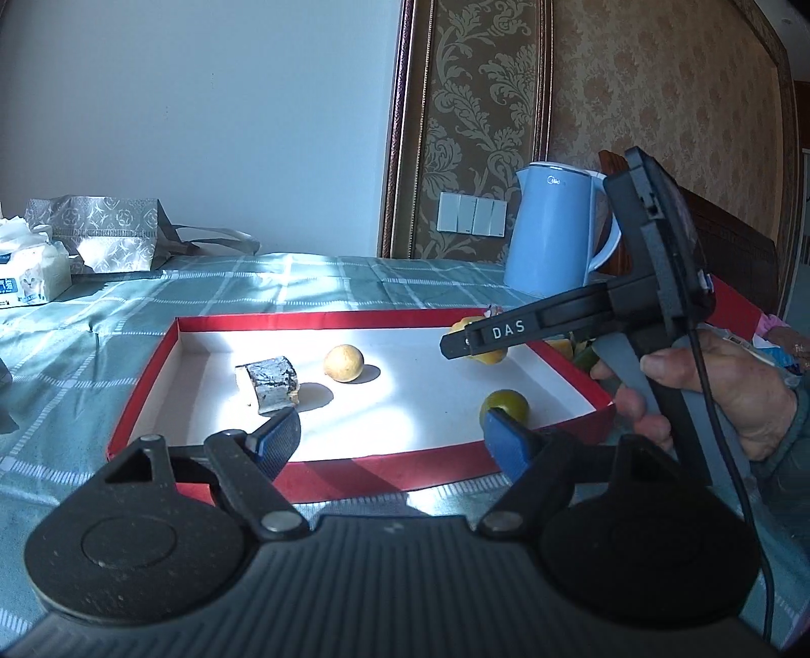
Query: Range to the small round brownish-yellow fruit near column 344, row 359?
1) 281 millimeters
2) 104 millimeters
3) 462 millimeters
4) 171 millimeters
Result: 1)
Query: Does the small round brownish-yellow fruit near column 344, row 359 measure less than 10 millimeters from side to side?
1) Yes
2) No
Result: 2)
